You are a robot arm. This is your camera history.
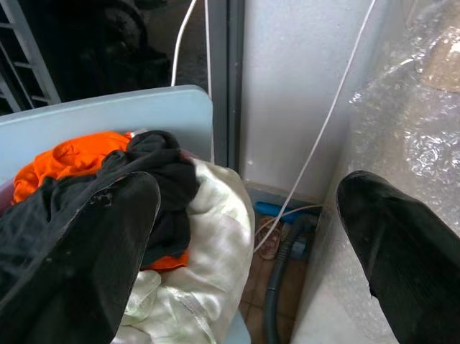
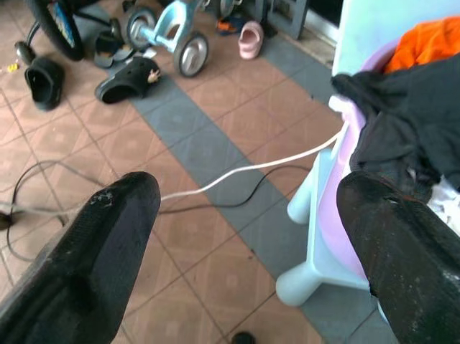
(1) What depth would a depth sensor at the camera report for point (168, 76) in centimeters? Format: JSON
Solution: {"answer_cm": 115.4}
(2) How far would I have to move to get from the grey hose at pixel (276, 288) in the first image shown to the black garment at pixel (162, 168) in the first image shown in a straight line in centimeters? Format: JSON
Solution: {"answer_cm": 67.7}
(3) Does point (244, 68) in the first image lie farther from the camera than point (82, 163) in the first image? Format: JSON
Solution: {"answer": true}
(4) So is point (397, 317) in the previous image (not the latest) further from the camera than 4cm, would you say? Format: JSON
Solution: {"answer": true}
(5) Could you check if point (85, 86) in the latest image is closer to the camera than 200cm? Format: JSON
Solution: {"answer": true}
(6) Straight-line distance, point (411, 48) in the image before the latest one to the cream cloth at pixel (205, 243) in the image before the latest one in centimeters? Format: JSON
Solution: {"answer_cm": 25.5}
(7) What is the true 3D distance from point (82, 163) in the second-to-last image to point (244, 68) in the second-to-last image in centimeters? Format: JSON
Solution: {"answer_cm": 57.7}
